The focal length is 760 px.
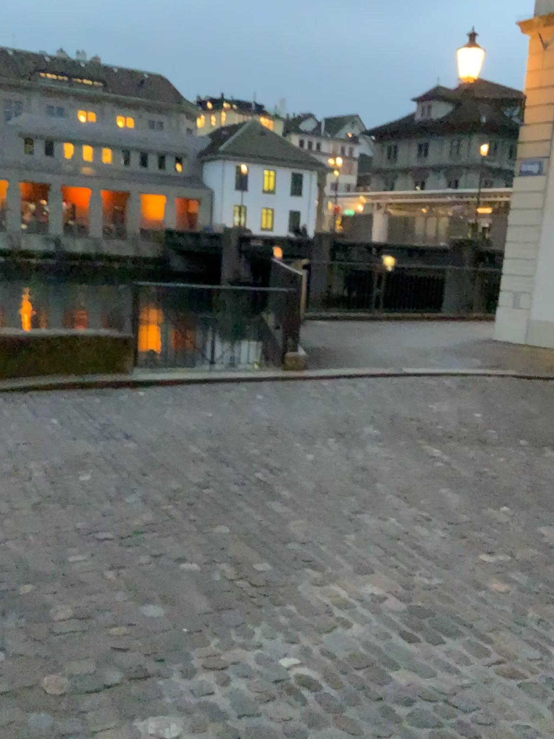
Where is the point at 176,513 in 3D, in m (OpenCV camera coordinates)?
(-0.53, 0.76, 4.04)

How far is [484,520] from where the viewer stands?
4161 millimetres

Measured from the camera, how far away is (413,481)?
493 centimetres

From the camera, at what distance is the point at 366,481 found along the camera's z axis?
16.0 ft

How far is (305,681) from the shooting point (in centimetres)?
243

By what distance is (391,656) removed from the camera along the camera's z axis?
261 centimetres

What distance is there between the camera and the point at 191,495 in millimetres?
4345

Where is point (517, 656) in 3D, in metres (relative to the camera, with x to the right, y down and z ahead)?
(0.83, 1.00, 2.64)

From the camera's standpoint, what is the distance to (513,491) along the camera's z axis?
4.80 metres

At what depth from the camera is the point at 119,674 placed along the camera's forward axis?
7.96 feet

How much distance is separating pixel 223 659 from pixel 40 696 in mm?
585

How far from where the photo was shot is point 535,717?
2281mm

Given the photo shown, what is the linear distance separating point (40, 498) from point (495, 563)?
2400 mm

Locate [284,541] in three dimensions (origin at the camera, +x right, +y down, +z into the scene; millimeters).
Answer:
(36, 839, 3705)

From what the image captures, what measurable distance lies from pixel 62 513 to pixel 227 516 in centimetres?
85
